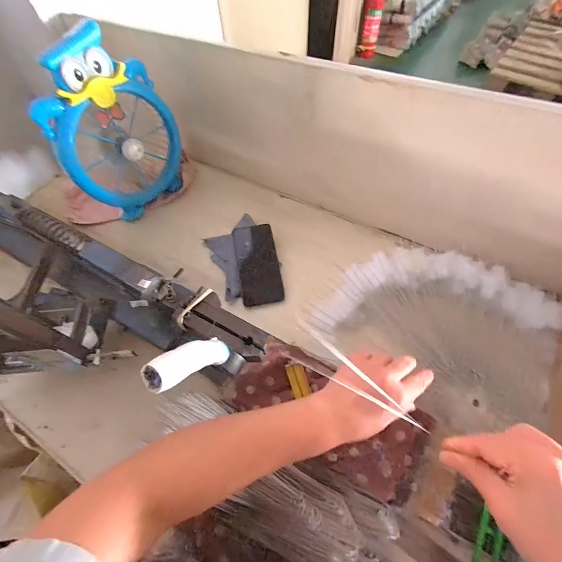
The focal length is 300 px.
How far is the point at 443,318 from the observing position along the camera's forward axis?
485 mm

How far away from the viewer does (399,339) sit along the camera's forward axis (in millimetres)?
487

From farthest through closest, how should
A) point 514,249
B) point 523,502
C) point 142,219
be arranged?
1. point 142,219
2. point 514,249
3. point 523,502

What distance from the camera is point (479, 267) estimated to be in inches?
19.83

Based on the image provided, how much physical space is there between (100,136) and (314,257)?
462 mm

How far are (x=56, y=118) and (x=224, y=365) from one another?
497 mm

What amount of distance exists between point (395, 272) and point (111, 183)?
0.583 m

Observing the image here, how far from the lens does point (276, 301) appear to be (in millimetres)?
540

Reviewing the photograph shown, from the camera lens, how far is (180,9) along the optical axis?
1140 millimetres

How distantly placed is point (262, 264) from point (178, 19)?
3.855 feet

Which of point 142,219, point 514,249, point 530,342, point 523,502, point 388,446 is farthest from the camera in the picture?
point 142,219

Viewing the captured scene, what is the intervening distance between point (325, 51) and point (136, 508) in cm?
238.2

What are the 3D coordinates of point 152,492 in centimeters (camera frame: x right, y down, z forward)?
(-10.1, 16.6, 23.8)

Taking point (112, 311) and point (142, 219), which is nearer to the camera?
point (112, 311)

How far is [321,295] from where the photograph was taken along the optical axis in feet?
1.750

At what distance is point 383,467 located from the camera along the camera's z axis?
35.4 cm

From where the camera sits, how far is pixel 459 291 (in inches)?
19.35

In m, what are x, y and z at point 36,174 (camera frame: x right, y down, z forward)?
(-0.847, -0.370, 1.052)

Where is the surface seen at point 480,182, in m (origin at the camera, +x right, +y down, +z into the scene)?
(0.322, -0.159, 0.491)

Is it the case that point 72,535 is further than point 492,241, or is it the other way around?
point 492,241

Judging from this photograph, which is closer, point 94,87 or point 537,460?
point 537,460

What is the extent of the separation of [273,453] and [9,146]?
1138mm

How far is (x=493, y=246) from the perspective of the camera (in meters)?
0.521
